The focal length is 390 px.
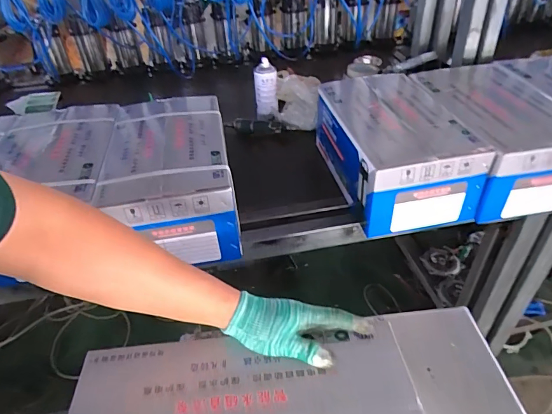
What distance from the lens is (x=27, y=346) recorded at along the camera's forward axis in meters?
1.46

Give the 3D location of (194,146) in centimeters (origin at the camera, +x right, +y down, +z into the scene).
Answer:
(-15.8, -11.7, 76.1)

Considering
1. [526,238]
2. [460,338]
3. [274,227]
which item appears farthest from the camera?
[526,238]

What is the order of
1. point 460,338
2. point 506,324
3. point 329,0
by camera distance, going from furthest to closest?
point 329,0 > point 506,324 > point 460,338

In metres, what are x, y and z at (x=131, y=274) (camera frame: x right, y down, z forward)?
(-0.154, 0.073, 0.423)

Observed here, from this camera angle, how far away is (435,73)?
102.0 centimetres

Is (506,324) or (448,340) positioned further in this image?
(506,324)

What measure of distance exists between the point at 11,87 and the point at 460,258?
5.793ft

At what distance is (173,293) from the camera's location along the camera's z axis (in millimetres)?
448

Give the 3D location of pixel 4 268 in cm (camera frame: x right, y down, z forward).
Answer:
(-25.8, 5.8, 37.4)

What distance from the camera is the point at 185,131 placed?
2.719ft

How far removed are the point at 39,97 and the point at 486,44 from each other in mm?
1325

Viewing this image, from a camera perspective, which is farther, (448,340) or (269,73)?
(269,73)

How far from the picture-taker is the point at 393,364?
46.7 cm

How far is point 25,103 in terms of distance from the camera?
1.25 meters

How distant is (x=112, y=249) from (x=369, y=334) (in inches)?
12.76

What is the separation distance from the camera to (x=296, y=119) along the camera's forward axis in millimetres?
1175

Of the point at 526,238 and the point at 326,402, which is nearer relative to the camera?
the point at 326,402

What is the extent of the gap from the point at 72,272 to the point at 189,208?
28.2 centimetres

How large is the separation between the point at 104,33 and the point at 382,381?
4.541ft

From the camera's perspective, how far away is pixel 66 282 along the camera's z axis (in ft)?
1.32

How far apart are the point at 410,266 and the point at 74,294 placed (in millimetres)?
1386

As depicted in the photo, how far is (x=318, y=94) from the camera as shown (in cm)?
104.0
